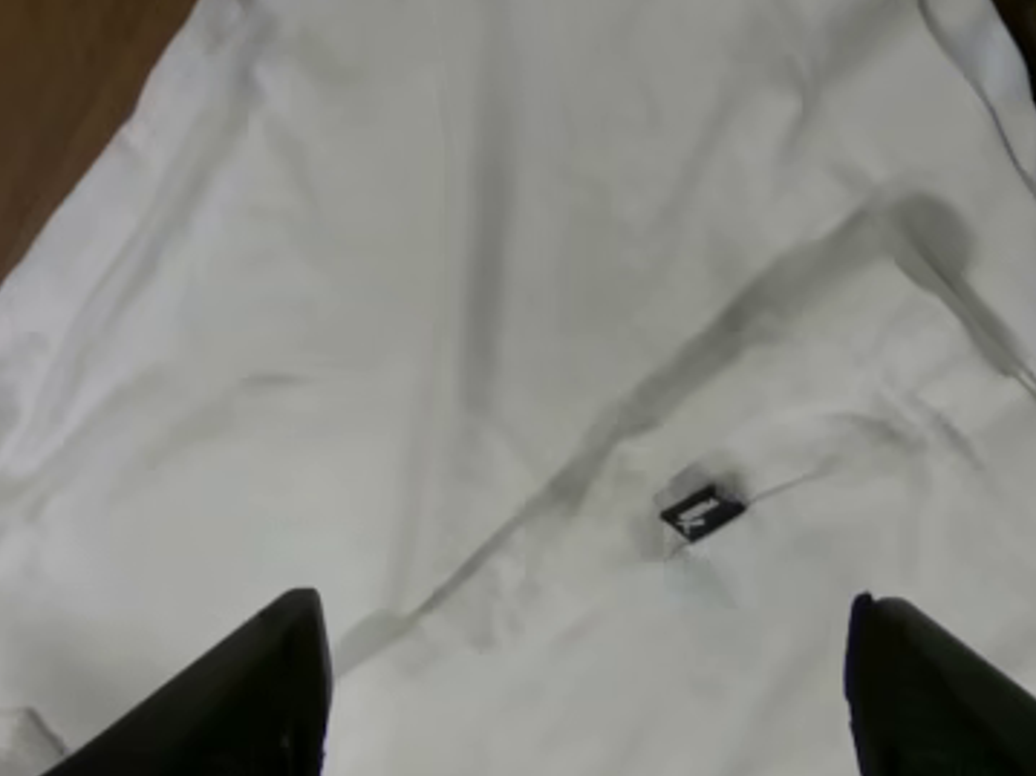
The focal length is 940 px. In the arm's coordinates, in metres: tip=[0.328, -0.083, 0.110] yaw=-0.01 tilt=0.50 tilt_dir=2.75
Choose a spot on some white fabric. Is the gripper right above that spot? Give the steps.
White fabric: pixel (575, 206)
Where the gripper would land: (869, 335)
Offset right in the image ≈ -0.072 m
Offset up in the image ≈ 0.022 m
Image right, in the arm's axes = (cos(yaw), sin(yaw)) = (cos(-0.01), sin(-0.01)) = (1.000, -0.010)
Image up, in the arm's axes = (-sin(yaw), cos(yaw)) = (0.010, 1.000)
Move = offset right × image right + offset up × image up = -0.072 × (1.000, -0.010) + 0.022 × (0.010, 1.000) = (-0.072, 0.023) m
Target = tip + move = (0.328, -0.083) + (-0.072, 0.023) = (0.256, -0.060) m
Length of the move = √((-0.072)² + 0.023²) = 0.076 m
Lined up (within 0.02 m)? 0.076 ≥ 0.02, so no
